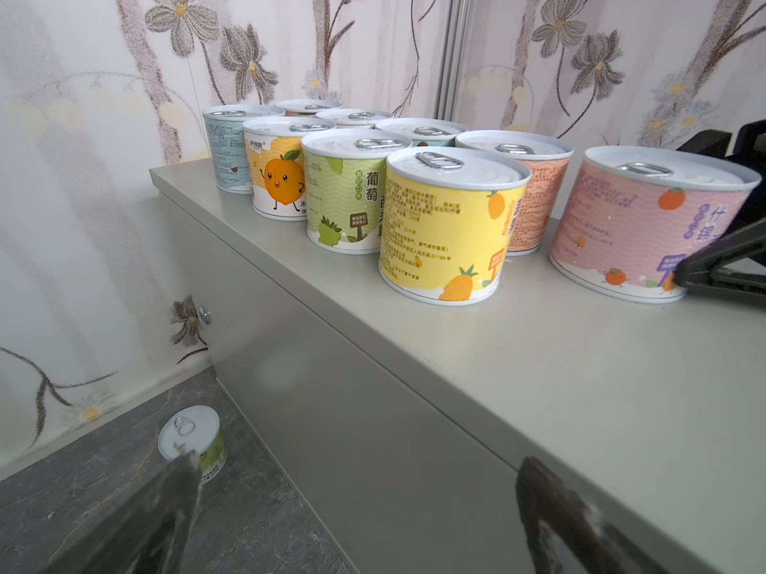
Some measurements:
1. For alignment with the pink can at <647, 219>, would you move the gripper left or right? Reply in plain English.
With the gripper as reference, the pink can at <647, 219> sits to the right.
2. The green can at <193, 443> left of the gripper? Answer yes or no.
Yes
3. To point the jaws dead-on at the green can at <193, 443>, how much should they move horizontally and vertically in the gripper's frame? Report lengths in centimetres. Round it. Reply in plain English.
In the gripper frame, pointing the fingers straight at the green can at <193, 443> calls for a shift of 21 cm left and 27 cm down.
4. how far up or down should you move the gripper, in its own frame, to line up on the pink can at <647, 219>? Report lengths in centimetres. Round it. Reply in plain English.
The up/down move of the end effector in its own frame that lines it up with the pink can at <647, 219> is 4 cm up.
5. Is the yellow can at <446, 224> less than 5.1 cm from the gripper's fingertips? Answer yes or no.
No
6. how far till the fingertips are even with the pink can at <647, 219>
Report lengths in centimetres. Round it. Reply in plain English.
Depth-wise, along the approach, the pink can at <647, 219> lies in front of the fingers by 9 cm.
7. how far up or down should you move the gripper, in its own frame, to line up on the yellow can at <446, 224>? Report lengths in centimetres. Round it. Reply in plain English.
In the tool frame, the vertical correction needed to align with the yellow can at <446, 224> is 4 cm up.
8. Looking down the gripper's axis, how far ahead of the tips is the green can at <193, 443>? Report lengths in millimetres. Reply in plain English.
Along the gripper's pointing direction, the green can at <193, 443> lies ahead of the fingertips by 226 mm.
